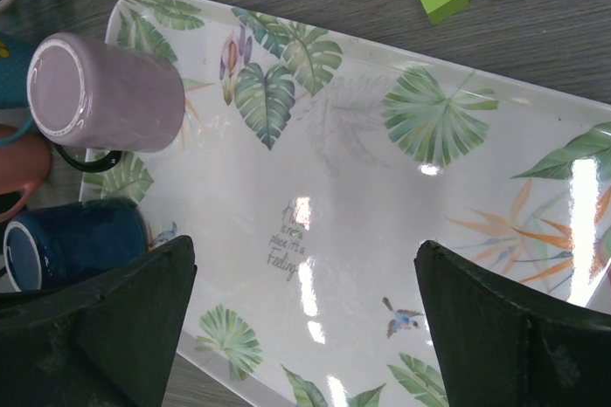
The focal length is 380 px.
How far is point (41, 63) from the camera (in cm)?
28.2
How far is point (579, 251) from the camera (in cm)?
22.8
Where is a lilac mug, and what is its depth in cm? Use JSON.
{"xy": [107, 93], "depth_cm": 27.1}
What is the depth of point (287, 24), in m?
0.274
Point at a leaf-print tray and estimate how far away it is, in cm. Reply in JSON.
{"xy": [358, 149], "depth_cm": 27.5}
